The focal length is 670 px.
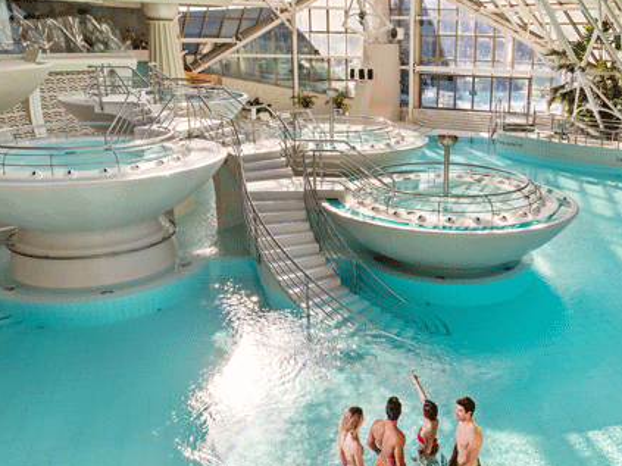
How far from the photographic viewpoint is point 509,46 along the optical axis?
28.0 m

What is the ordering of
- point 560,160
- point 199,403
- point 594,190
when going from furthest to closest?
point 560,160, point 594,190, point 199,403

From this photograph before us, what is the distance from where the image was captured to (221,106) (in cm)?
1680

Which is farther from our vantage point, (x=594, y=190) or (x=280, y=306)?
(x=594, y=190)

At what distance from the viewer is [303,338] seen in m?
9.39

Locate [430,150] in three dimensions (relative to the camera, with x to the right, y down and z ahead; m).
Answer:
(4.28, -2.96, 23.98)

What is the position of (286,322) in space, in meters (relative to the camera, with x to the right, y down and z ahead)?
(-0.36, 1.32, 9.96)

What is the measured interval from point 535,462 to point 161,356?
501cm

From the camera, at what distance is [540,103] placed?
28.8 m

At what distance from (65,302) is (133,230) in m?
1.66

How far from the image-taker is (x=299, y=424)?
7.34m

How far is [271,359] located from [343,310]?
1.57 m

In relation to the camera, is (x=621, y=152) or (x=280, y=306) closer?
(x=280, y=306)

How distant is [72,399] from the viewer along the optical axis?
26.8ft

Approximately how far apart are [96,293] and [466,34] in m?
22.9

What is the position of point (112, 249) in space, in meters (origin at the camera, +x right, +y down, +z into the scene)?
(-3.18, 0.26, 11.18)

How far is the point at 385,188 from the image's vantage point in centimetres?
1115

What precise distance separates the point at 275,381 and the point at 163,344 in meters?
2.03

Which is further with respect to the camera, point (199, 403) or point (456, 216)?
point (456, 216)

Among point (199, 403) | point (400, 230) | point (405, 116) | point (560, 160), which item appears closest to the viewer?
point (199, 403)

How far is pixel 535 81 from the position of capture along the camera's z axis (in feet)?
93.4

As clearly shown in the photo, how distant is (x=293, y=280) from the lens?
10.5 m

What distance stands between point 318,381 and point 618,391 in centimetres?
359
